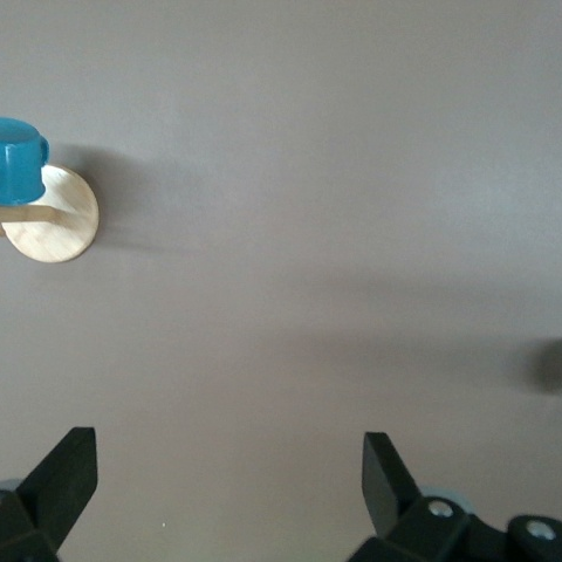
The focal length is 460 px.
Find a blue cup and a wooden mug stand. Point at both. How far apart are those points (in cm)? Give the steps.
Blue cup: at (12, 155), depth ≈ 45.2 cm
Wooden mug stand: at (50, 228), depth ≈ 60.5 cm
Gap across the image ≈ 6.3 cm
Depth gap = 60.5 − 45.2 = 15.3 cm
Distance = √(gap across the image² + depth gap²) = √(6.3² + 15.3²) = 16.5 cm
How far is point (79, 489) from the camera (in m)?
0.139
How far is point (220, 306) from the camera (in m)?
0.628
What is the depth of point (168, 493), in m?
0.672
